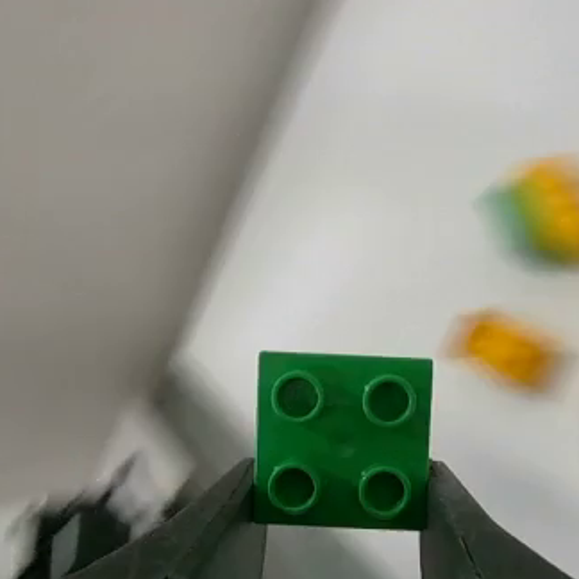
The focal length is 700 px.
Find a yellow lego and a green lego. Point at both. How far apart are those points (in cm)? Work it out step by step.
Yellow lego: pixel (515, 352), depth: about 38.5 cm
Green lego: pixel (344, 419), depth: about 13.1 cm
Gap in the image plane: about 8.8 cm
Depth gap = 38.5 - 13.1 = 25.4 cm
Total distance = sqrt(gap in the image plane^2 + depth gap^2) = sqrt(8.8^2 + 25.4^2) = 26.9 cm
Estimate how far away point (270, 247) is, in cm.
69.4
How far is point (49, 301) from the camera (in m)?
0.73
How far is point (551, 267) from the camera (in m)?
0.42
